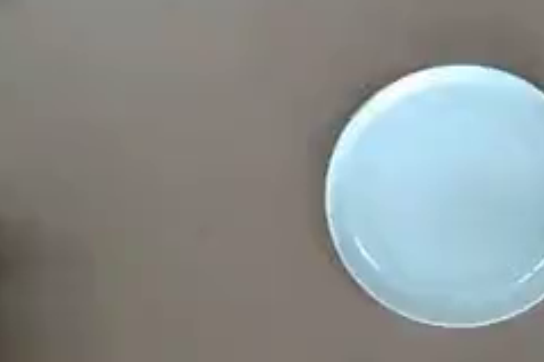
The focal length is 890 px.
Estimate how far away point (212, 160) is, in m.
0.626
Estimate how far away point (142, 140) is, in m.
0.625
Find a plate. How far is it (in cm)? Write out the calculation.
Position in the image: (458, 185)
Endpoints: (459, 67), (459, 326)
Apparent size = 326 - 67 = 259 px
Real size ≈ 18.3 cm
Distance = focal length * real size / apparent size = 890 * 18.3 / 259 = 62.9 cm
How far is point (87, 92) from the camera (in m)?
0.621
